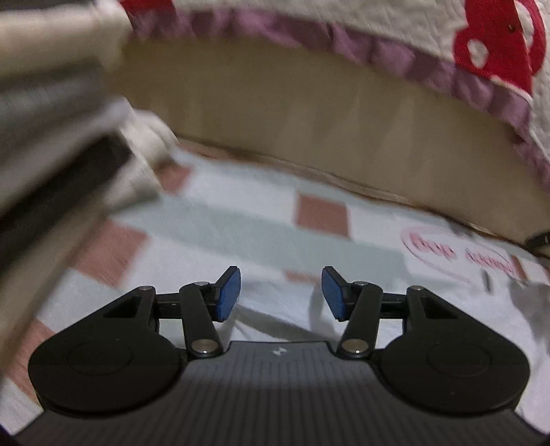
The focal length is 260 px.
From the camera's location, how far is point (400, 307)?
9.2 cm

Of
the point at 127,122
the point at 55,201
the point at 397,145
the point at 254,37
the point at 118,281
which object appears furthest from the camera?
the point at 397,145

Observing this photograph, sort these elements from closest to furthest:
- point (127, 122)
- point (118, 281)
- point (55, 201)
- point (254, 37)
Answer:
point (55, 201), point (118, 281), point (127, 122), point (254, 37)

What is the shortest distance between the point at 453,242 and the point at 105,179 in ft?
1.501

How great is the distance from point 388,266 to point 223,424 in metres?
0.269

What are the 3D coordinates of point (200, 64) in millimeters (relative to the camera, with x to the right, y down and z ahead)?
(-111, -215, 320)

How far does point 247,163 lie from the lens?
0.387 metres

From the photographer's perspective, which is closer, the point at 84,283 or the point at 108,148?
the point at 84,283

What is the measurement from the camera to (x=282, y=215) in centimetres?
30.7

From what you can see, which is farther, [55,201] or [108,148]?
[108,148]

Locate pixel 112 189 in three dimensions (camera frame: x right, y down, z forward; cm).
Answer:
(-17.4, -2.5, 23.2)

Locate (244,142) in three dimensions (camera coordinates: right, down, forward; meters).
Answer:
(-0.051, -0.107, 0.387)

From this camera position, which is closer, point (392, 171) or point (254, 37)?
point (254, 37)

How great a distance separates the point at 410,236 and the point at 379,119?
167mm

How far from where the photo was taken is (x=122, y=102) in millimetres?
231

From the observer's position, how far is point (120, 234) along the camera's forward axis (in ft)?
0.775

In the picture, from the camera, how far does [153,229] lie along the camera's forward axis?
0.829 feet

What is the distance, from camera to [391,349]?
0.056 m

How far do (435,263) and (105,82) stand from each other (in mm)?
426

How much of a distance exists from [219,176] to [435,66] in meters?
0.334

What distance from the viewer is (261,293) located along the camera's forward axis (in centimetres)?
21.5

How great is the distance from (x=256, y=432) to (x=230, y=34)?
36.1cm

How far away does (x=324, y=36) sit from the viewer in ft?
0.861
